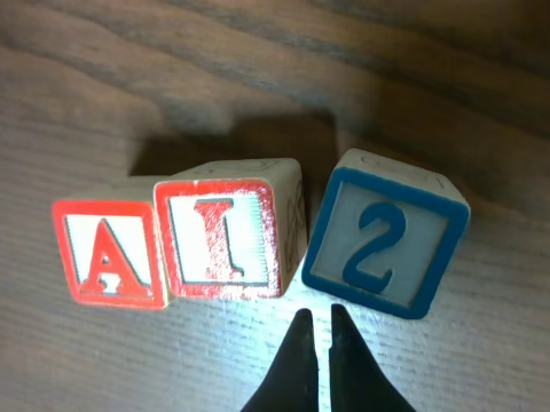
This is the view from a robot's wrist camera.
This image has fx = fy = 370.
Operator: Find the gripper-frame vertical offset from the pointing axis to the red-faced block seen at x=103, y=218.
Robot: up by 1.2 in
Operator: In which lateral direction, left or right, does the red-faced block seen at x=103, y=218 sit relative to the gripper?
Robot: left
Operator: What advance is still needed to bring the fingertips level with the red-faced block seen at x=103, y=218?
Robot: 0.4 in
